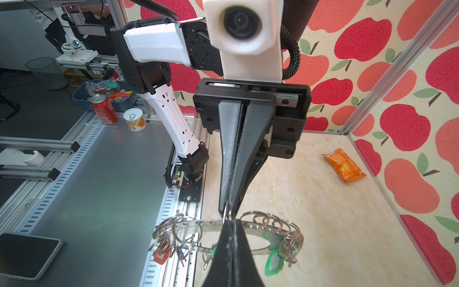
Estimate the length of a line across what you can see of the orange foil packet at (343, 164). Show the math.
Real size ≈ 8.2 cm
Edges: (336, 171), (351, 159)
Apparent size = √((351 − 336)² + (171 − 159)²) = 19 px
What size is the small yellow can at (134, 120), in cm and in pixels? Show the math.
Real size ≈ 9.5 cm
Edges: (131, 108), (138, 130)
Apparent size = √((138 − 131)² + (130 − 108)²) = 23 px
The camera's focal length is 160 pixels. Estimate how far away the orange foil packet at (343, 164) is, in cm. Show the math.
Depth = focal length × real size / apparent size = 160 × 8.2 / 19 = 69.1 cm
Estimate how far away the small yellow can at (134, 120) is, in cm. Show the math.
Depth = focal length × real size / apparent size = 160 × 9.5 / 23 = 66.1 cm
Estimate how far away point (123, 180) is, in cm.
56.8
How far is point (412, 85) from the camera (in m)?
0.597
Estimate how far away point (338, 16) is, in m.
0.524
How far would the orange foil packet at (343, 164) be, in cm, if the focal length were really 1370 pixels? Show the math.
Depth = focal length × real size / apparent size = 1370 × 8.2 / 19 = 591.3 cm
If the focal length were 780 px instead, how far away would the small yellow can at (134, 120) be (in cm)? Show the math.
Depth = focal length × real size / apparent size = 780 × 9.5 / 23 = 322.2 cm
